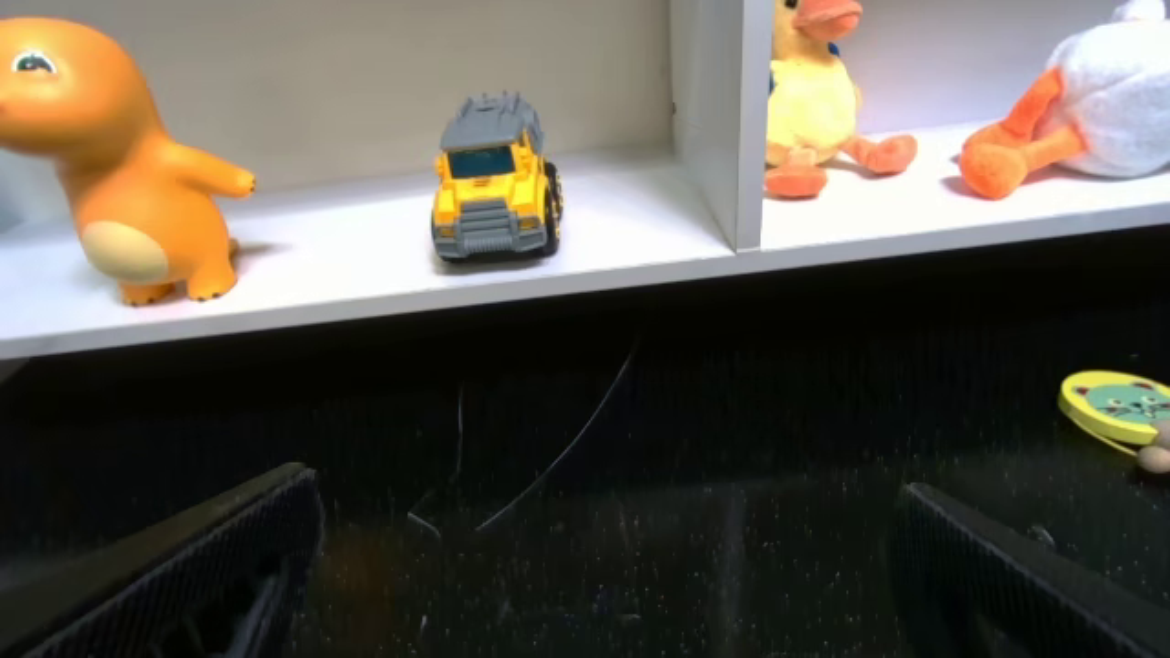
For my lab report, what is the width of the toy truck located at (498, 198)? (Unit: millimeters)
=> 65 millimeters.
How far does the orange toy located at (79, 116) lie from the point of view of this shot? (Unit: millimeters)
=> 260 millimeters.
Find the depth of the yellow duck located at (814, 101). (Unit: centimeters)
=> 34 centimeters.
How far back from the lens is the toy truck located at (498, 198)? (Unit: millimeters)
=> 303 millimeters.
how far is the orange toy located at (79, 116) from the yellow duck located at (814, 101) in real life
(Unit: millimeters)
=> 366 millimeters.
